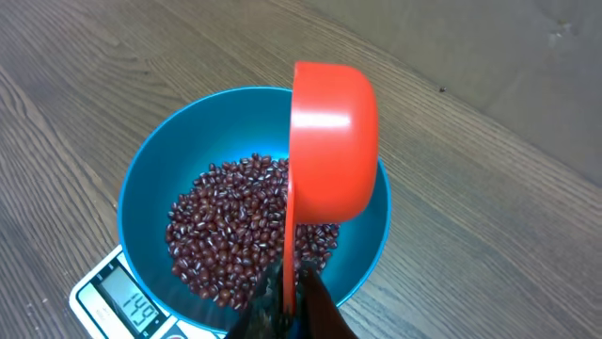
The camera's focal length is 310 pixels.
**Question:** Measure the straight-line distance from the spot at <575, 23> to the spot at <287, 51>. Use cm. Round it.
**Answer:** 30 centimeters

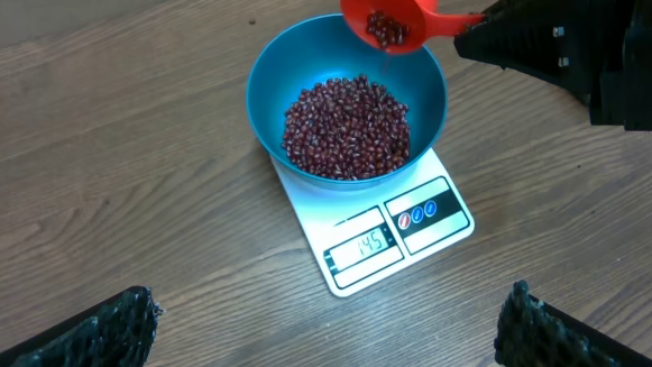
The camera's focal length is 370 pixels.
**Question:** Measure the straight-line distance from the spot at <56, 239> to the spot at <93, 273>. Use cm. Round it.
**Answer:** 6 centimeters

